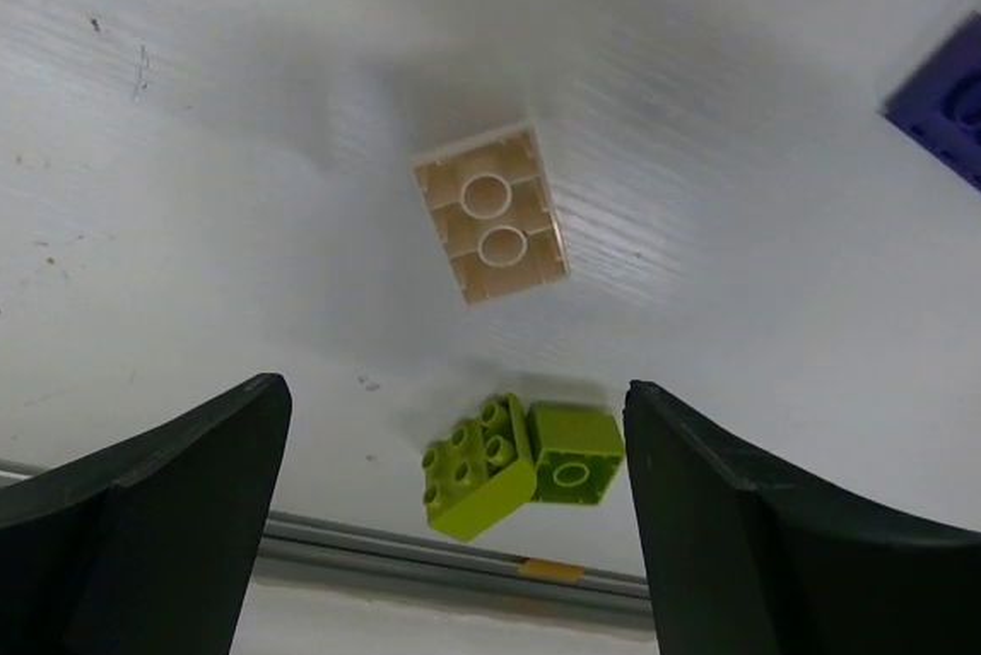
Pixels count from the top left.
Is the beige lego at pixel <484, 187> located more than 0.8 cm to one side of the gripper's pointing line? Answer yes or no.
yes
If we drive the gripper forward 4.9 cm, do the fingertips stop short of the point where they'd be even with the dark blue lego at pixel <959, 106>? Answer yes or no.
yes
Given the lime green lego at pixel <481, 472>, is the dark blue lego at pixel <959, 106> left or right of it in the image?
right
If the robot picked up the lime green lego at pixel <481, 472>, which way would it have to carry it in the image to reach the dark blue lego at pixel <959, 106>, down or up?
up
